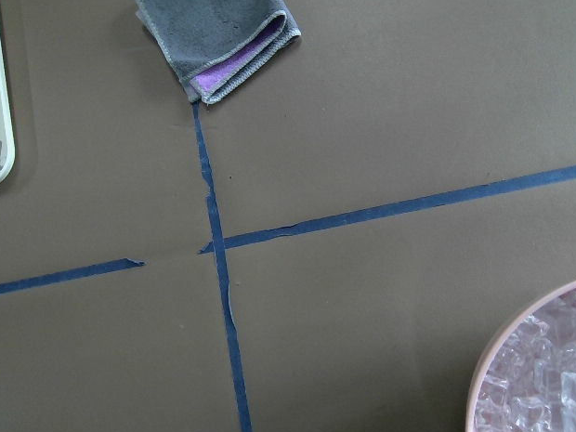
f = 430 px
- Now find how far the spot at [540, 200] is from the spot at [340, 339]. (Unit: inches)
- My estimate is 7.6 inches.
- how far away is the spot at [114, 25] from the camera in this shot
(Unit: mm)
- Its depth is about 431 millimeters.
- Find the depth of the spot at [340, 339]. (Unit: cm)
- The camera is 35.7 centimeters from the spot at [340, 339].
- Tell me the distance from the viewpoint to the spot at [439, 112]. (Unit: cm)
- 35.7 centimeters from the camera.
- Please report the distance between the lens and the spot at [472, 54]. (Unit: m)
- That's 0.355 meters.
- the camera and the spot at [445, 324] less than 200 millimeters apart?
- No
